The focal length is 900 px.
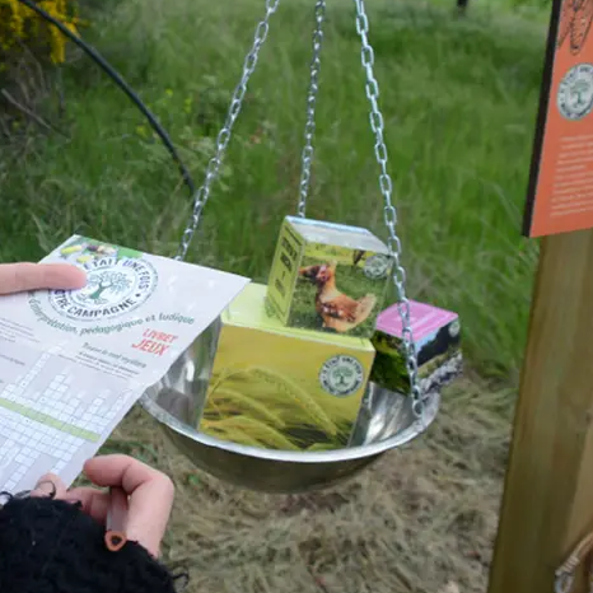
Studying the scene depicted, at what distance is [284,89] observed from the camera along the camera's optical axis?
3.83 m

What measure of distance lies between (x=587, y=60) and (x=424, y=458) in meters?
1.63

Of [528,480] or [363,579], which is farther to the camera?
[363,579]

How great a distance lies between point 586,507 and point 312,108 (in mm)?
707

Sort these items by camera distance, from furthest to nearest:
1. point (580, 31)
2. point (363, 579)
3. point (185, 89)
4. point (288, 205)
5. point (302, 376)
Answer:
point (185, 89) → point (288, 205) → point (363, 579) → point (302, 376) → point (580, 31)

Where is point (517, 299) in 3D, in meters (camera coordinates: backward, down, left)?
(-2.69, 0.01, -0.66)

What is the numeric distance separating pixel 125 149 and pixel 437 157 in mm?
1214

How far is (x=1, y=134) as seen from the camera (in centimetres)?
382

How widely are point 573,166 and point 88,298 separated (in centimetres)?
58

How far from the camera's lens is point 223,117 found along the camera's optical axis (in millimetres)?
3736

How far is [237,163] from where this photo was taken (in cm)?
334

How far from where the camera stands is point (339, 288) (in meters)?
1.17

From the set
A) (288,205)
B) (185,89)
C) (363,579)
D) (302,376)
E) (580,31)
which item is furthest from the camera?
(185,89)

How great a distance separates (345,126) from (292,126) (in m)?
0.21

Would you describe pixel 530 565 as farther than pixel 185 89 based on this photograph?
No

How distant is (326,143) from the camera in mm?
3401

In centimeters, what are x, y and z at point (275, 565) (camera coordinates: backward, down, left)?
(-211, 62, 5)

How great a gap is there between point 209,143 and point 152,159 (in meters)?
0.21

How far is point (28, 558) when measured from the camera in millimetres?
868

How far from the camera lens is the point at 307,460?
1.03 metres

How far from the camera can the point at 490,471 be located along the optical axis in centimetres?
243

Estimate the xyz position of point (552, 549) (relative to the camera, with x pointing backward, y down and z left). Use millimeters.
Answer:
(-1296, 360, -366)

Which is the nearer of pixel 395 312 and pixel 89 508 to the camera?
pixel 89 508
